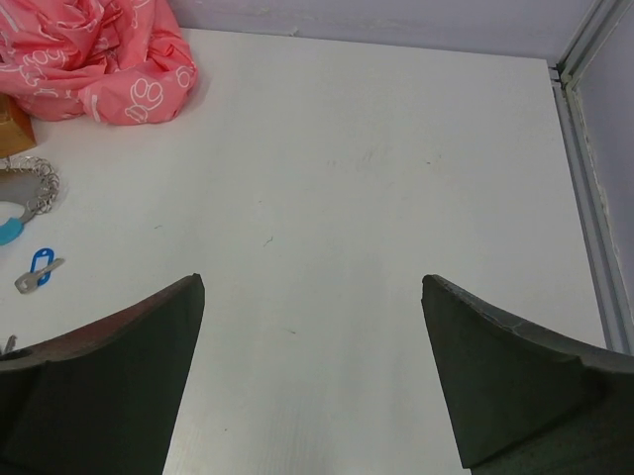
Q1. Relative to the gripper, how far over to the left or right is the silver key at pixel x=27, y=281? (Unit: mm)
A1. left: 321 mm

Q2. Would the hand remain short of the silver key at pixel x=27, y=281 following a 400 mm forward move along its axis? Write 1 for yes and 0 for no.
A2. 0

